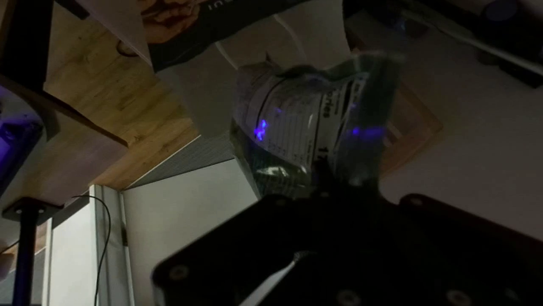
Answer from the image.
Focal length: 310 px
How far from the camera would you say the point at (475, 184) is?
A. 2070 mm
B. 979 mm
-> B
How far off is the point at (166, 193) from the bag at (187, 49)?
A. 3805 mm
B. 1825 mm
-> B
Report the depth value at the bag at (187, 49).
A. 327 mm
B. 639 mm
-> A
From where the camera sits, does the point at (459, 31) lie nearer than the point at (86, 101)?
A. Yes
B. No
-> A
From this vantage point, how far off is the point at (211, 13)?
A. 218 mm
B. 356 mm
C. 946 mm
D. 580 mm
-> B
